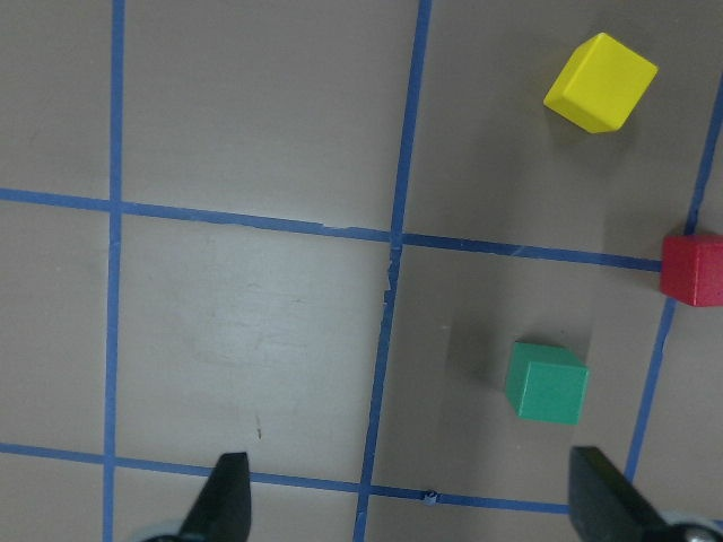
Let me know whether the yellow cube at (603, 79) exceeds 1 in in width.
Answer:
yes
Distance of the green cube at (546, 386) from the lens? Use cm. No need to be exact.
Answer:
Roughly 41 cm from the viewpoint.
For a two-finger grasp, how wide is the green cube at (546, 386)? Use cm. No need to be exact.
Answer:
My estimate is 6 cm.
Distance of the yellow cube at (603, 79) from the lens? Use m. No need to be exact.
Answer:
The camera is 0.36 m from the yellow cube at (603, 79).
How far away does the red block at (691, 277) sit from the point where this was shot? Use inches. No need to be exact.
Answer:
The red block at (691, 277) sits about 16 in away.
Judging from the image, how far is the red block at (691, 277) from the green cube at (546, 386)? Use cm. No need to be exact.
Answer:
14 cm
